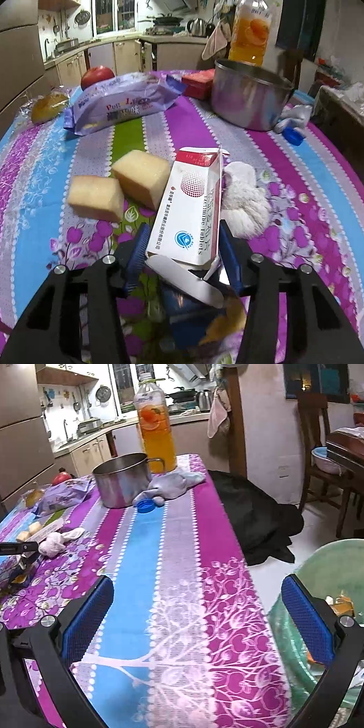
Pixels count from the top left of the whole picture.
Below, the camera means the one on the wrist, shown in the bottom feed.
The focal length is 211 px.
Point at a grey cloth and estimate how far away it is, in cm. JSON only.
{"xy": [174, 484], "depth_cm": 44.8}
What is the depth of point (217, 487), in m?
1.471
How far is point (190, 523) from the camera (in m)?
0.368
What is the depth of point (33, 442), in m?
0.923
